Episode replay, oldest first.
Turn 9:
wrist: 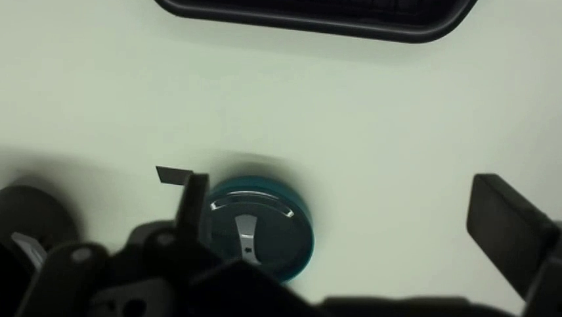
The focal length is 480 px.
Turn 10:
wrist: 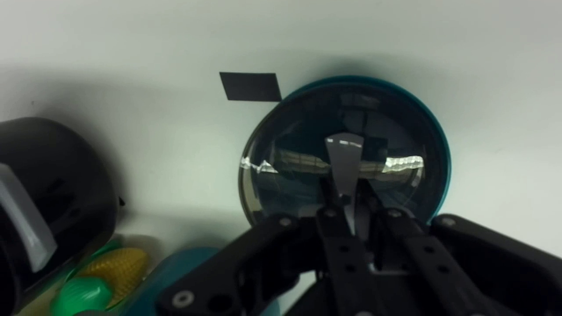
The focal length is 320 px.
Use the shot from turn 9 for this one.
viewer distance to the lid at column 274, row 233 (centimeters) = 43.5
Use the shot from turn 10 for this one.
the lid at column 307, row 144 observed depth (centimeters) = 18.3
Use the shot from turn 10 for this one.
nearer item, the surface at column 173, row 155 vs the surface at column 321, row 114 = surface at column 321, row 114
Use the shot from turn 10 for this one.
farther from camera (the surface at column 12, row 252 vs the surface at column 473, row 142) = surface at column 473, row 142
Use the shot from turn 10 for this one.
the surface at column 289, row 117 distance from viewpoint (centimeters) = 18.6
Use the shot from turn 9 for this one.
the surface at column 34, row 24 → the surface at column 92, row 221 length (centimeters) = 20.4
